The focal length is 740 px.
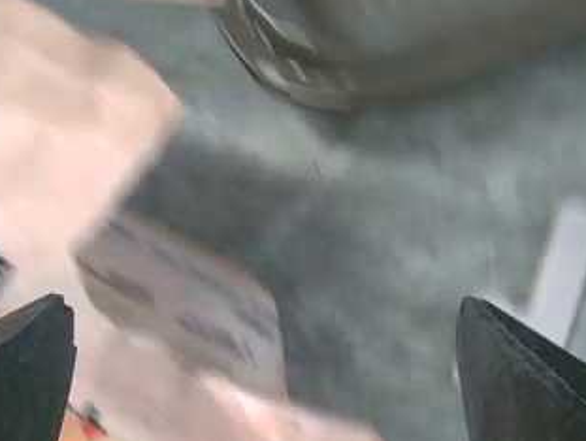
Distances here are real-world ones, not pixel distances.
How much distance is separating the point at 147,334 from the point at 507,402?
15.4 centimetres

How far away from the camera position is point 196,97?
15.31 inches

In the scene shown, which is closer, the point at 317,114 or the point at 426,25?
the point at 426,25

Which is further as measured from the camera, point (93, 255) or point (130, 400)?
point (93, 255)

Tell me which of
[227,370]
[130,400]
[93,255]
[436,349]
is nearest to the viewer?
[130,400]

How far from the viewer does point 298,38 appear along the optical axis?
294 millimetres

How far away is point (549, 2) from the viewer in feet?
0.92

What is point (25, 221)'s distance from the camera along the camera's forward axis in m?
0.22

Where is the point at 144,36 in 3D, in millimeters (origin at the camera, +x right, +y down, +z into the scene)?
(-80, -99, 398)

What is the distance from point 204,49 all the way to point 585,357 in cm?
24.1

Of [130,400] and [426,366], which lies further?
[426,366]

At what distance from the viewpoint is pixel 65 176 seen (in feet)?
0.71

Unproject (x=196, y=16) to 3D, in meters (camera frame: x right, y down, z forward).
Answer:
(-0.051, -0.108, 0.393)

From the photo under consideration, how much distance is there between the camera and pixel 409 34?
0.954 feet

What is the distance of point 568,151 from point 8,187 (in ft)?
0.82

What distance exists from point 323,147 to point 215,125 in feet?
0.19

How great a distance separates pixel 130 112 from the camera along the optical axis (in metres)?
0.21

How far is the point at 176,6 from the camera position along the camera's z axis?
0.40 meters

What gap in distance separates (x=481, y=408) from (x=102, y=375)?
0.14 meters

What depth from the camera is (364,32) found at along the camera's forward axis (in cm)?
29.4

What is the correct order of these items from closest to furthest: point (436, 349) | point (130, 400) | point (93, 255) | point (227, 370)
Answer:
point (130, 400) → point (227, 370) → point (93, 255) → point (436, 349)

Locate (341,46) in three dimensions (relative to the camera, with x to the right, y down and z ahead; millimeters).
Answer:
(19, -69, 294)
